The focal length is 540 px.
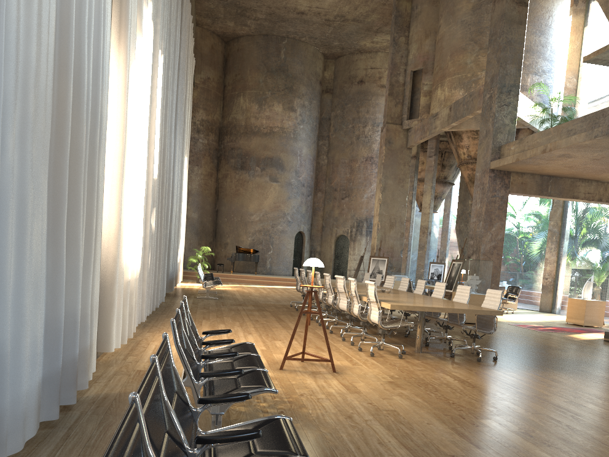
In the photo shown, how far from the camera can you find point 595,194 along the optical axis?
14456 mm

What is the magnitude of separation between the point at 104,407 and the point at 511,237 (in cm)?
3803

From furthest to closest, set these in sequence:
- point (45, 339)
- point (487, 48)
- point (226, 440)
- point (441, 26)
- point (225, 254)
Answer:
point (225, 254), point (441, 26), point (487, 48), point (45, 339), point (226, 440)

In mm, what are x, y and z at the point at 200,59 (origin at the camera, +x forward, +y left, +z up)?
(26573, 4855, 7771)

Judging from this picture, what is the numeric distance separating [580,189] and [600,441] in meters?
11.7

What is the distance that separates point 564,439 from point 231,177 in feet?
78.5

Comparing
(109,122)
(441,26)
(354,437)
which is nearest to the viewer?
(354,437)

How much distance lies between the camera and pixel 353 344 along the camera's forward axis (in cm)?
809

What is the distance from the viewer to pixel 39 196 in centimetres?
314

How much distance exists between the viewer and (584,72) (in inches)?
1439

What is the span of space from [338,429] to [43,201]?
101 inches

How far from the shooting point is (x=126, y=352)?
6310 mm

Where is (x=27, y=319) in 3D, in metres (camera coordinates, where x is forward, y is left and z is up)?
(2.93, 1.53, -0.50)

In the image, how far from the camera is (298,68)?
27.2 m

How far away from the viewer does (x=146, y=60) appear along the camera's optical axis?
7472mm

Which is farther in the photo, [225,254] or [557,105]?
[225,254]

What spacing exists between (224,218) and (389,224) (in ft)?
31.4

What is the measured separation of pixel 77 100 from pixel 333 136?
2538cm

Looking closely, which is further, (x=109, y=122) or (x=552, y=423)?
(x=109, y=122)

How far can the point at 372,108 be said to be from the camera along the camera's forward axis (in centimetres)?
2770

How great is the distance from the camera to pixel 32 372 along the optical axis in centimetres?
306

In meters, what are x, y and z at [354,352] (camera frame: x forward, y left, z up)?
(7.52, -0.72, -1.75)

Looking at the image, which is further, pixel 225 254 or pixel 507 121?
pixel 225 254
